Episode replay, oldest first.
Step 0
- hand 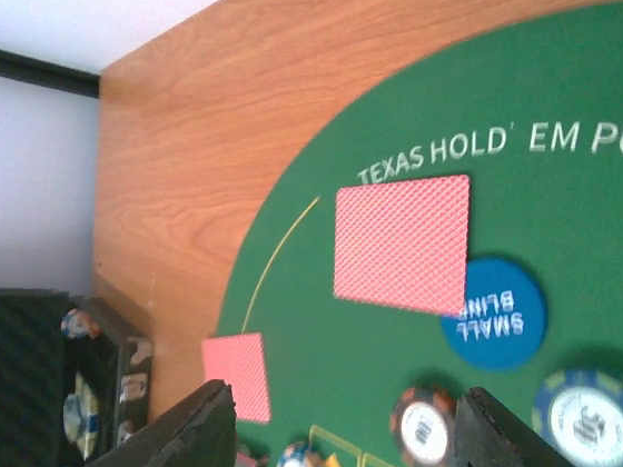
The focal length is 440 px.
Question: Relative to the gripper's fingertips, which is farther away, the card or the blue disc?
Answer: card

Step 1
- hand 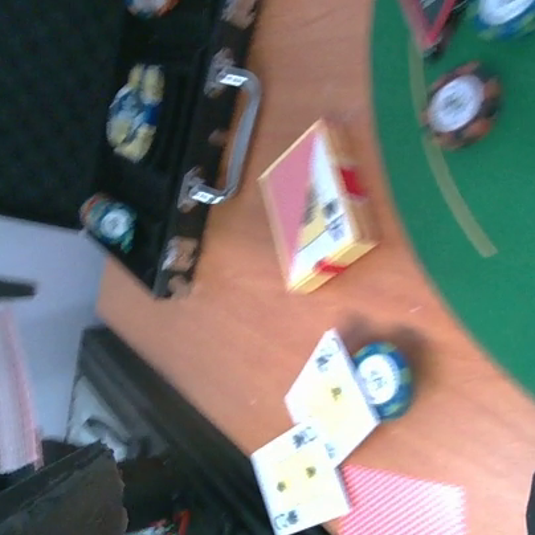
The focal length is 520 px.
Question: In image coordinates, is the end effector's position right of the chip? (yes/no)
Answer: no

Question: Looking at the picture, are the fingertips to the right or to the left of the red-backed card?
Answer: left

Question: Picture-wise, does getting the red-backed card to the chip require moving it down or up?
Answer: up

